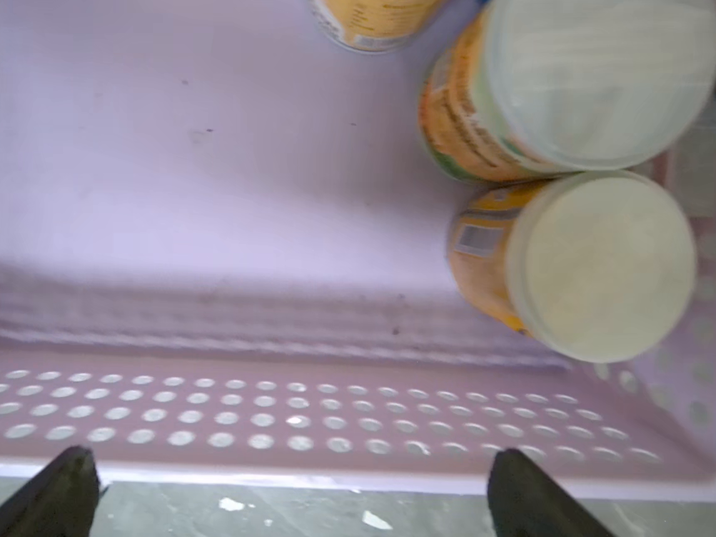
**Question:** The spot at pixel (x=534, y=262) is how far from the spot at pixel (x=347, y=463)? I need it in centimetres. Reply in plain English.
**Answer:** Straight-line distance, the spot at pixel (x=347, y=463) to the spot at pixel (x=534, y=262): 9.6 cm.

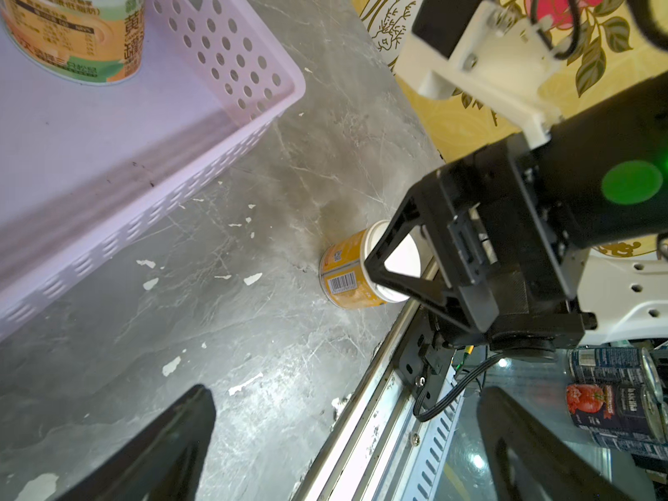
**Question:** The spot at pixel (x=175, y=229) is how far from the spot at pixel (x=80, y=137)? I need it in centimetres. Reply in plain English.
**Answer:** Straight-line distance, the spot at pixel (x=80, y=137) to the spot at pixel (x=175, y=229): 8.1 cm.

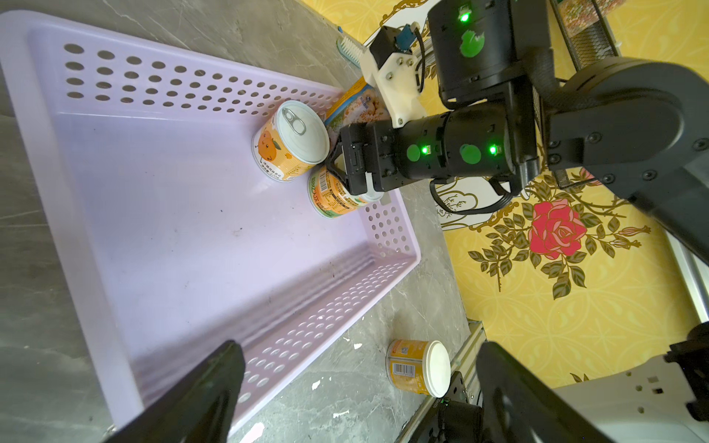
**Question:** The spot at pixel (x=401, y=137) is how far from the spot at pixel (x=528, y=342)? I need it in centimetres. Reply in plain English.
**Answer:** Straight-line distance, the spot at pixel (x=528, y=342) to the spot at pixel (x=401, y=137): 64.9 cm.

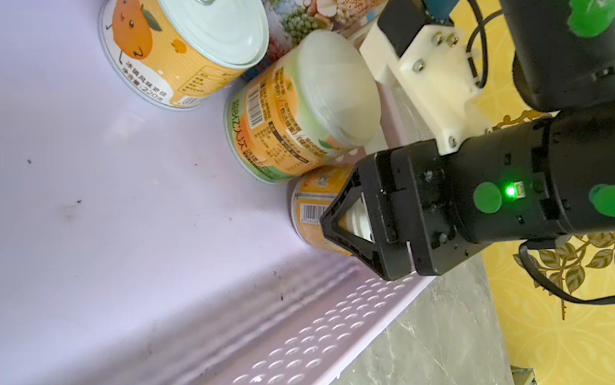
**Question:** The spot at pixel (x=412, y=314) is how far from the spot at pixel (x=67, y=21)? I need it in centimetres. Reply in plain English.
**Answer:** Straight-line distance, the spot at pixel (x=67, y=21) to the spot at pixel (x=412, y=314): 35.8 cm.

